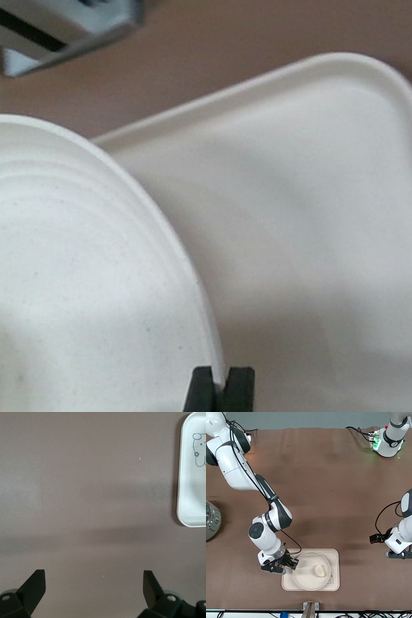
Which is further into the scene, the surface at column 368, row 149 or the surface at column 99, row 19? the surface at column 99, row 19
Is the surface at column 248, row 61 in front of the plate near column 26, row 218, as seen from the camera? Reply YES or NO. NO
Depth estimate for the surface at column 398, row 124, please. 7 inches
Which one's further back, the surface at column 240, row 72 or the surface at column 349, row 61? the surface at column 240, row 72
